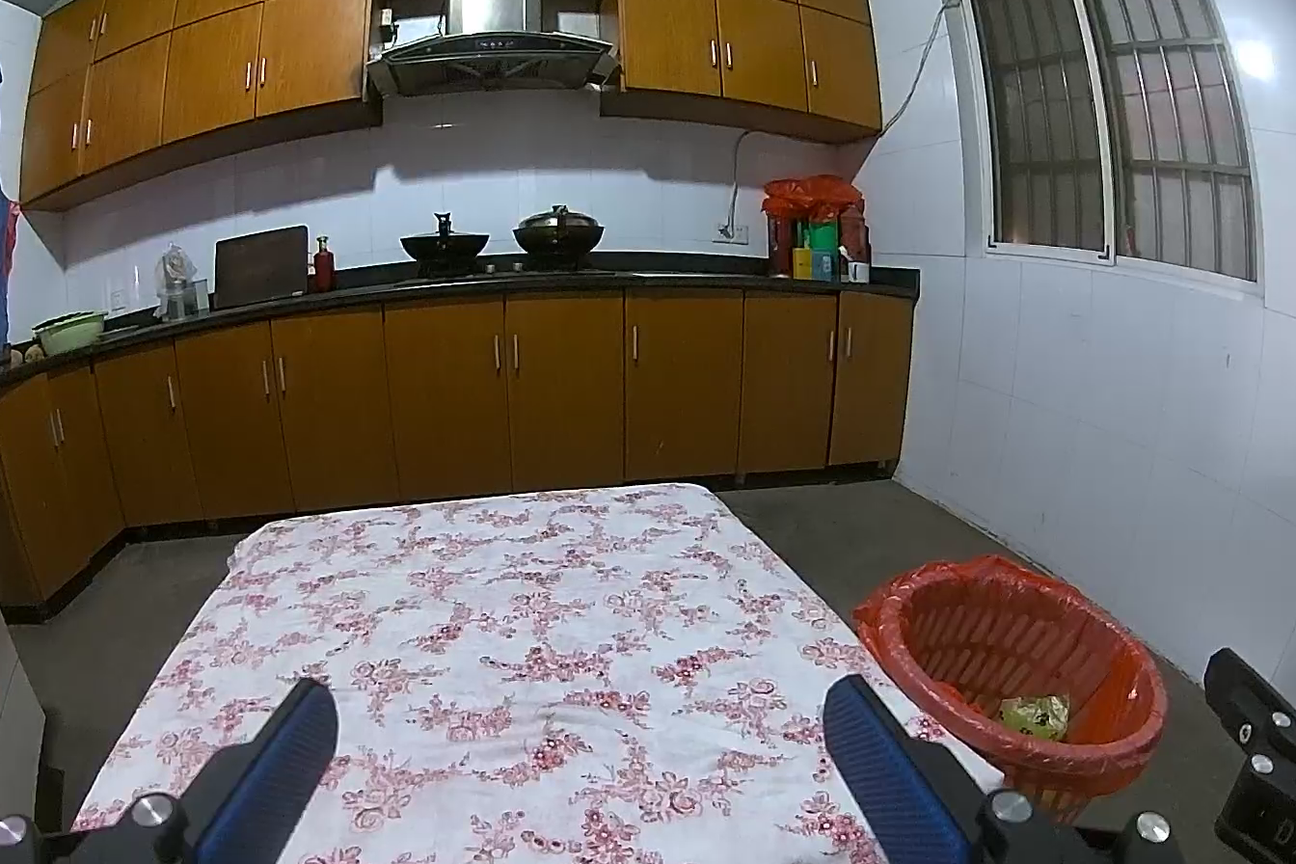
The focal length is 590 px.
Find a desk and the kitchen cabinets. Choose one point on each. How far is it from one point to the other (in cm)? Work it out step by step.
Desk: at (491, 664), depth: about 40.9 cm
Kitchen cabinets: at (443, 394), depth: about 181.0 cm
Offset in the image plane: about 63.1 cm
Depth offset = 181.0 - 40.9 = 140.1 cm
Total distance = sqrt(offset in the image plane^2 + depth offset^2) = sqrt(63.1^2 + 140.1^2) = 153.7 cm
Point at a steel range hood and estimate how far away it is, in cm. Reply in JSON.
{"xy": [491, 28], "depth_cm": 153.5}
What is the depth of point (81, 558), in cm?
146.2
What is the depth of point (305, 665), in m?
0.401
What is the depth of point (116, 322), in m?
1.912
